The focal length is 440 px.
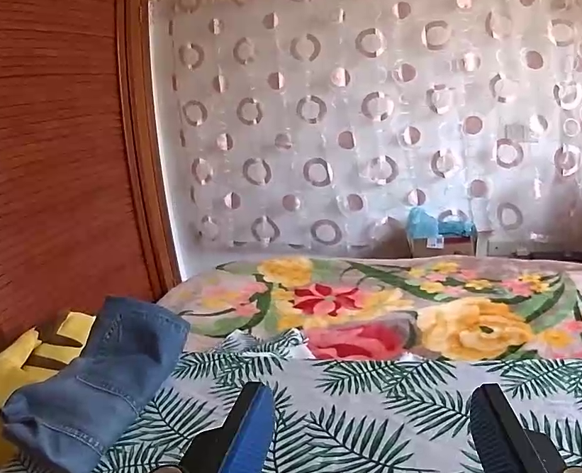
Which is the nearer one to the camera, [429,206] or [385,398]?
[385,398]

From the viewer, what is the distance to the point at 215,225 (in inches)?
91.27

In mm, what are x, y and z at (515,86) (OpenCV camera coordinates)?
(963, -694, 1732)

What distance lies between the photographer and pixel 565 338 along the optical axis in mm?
885

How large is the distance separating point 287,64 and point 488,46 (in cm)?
91.7

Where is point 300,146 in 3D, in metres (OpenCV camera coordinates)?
(0.036, -0.424, 2.086)

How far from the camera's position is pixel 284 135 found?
6.866 ft

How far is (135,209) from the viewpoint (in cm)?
133.4

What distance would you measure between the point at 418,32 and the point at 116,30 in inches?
50.22

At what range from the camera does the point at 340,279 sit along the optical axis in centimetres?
137.3

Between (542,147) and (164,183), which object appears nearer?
(542,147)

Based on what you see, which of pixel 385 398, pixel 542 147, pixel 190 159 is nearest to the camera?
pixel 385 398

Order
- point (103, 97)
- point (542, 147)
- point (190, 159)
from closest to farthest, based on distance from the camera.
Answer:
point (103, 97)
point (542, 147)
point (190, 159)

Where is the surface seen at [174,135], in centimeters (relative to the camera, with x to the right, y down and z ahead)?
(-61.6, -52.4, 223.7)

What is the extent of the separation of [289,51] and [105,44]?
1023 millimetres

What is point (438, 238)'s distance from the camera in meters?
1.870

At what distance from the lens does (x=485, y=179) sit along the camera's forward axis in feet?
6.208

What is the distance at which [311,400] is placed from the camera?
1.473 feet

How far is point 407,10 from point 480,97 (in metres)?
0.517

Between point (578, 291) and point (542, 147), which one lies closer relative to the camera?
point (578, 291)

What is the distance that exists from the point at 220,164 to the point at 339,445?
77.13 inches

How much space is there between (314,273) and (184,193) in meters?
1.144

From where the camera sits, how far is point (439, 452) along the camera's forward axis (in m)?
0.345
